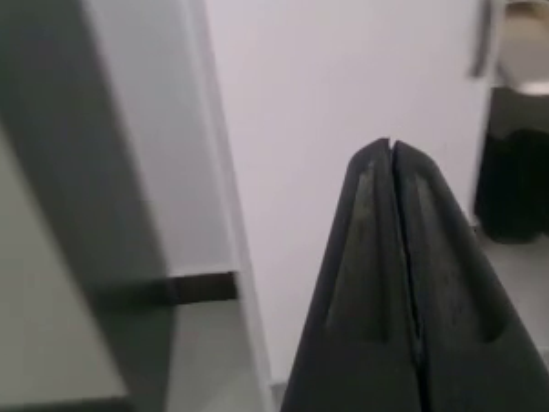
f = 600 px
[request] Which of the cabinet located at (345, 90) and the point at (68, 199) is the camera farther from? Answer in JSON.
[reply] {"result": "point at (68, 199)"}
[request] Which of the point at (444, 77) and the point at (124, 252) is the camera farther from? Answer in JSON.
[reply] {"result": "point at (124, 252)"}
[request] Which of the point at (283, 101) and the point at (135, 13) is the camera farther from? Answer in JSON.
[reply] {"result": "point at (135, 13)"}
[request] Work out how far the cabinet located at (345, 90) is from the point at (535, 208). In mm, please. Answer in JSON.
[reply] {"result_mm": 318}
[request] Report the depth value at the point at (535, 208). In mm, please. Answer in JSON.
[reply] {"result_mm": 671}
[request] Would you say the point at (254, 307) lies more than 1000 mm from where the camera is? Answer in JSON.
[reply] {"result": false}
[request] In three-dimensional space, how far apart are the point at (283, 101) and the point at (68, 199), in mm? Answer in JSON.
[reply] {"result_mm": 265}
[request] Distance from the point at (444, 77) to the point at (254, 307), in mm? Answer in JSON.
[reply] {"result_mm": 336}
